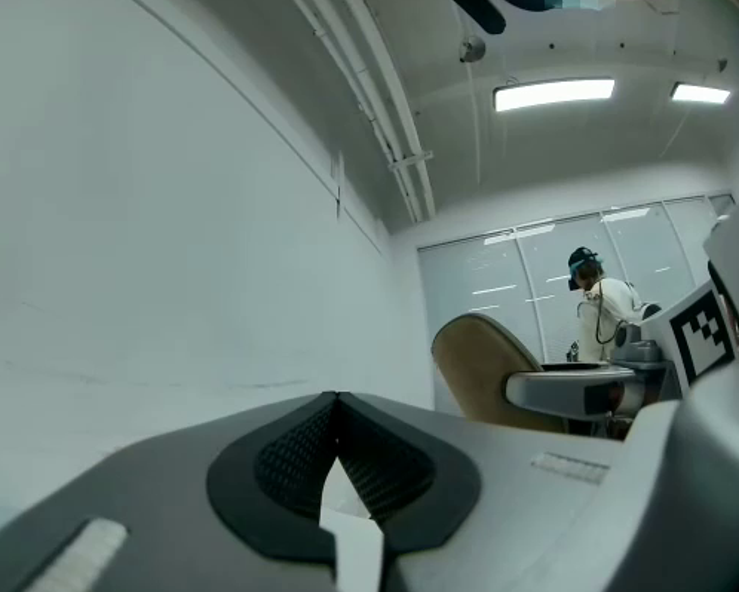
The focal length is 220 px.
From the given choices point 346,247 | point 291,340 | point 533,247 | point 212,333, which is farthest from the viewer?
point 533,247

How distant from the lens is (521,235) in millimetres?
2123

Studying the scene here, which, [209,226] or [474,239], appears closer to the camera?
[209,226]

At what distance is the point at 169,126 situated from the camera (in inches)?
14.34

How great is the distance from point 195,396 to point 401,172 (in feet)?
6.730

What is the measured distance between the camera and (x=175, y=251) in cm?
40.5

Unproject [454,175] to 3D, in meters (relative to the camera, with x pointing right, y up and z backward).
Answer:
(1.088, 1.461, -2.541)

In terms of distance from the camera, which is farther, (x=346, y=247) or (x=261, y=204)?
(x=346, y=247)

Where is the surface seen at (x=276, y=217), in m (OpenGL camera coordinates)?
(-0.349, 0.304, -0.778)

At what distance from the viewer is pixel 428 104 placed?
193.1cm

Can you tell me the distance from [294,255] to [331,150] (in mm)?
1118

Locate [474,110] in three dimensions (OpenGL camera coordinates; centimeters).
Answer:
(91.9, 149.7, -147.9)

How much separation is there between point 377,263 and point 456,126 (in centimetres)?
196.5

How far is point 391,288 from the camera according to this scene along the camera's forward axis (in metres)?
2.154

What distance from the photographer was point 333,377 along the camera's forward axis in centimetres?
97.9

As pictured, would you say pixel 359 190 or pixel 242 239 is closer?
pixel 242 239

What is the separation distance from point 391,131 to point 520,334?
2.038 m

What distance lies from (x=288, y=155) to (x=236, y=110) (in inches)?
12.62

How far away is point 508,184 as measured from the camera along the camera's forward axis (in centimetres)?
228.6

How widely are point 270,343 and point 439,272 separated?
2.025 meters

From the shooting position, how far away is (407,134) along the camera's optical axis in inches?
57.41

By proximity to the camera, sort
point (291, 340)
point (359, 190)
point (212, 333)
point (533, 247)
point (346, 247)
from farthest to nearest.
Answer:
point (533, 247) → point (359, 190) → point (346, 247) → point (291, 340) → point (212, 333)

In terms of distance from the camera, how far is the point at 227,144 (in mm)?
565
